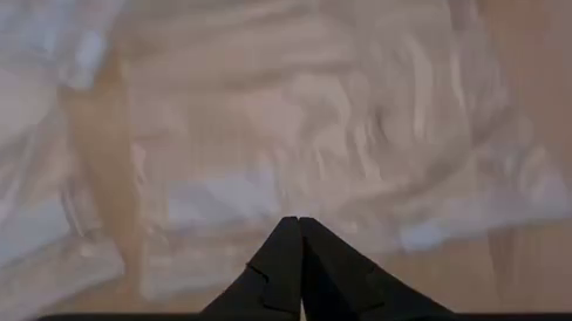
- the depth at the point at (246, 244), in meters? Roughly is fine.
- 0.15 meters, roughly.
- Give me the range from the camera to the point at (56, 232). Use meters. Roughly is fine.
- Its depth is about 0.15 meters.
- Let me know the depth of the point at (421, 95). Use meters. Roughly is fine.
- Roughly 0.17 meters.
- Looking at this photo, what's the depth of the point at (158, 219), in meters? Roughly is fine.
- It's 0.15 meters away.
- If you measured straight from the point at (56, 232) to the point at (158, 219) with a ruler, what would you get, in meters? Roughly is fine.
- Around 0.04 meters, point to point.
- Guess how far the point at (108, 118) is from the lens. Use meters. Roughly is fine.
- Roughly 0.16 meters.
- Depth estimate for the point at (203, 80), please. Use meters. Roughly is fine.
- Roughly 0.17 meters.
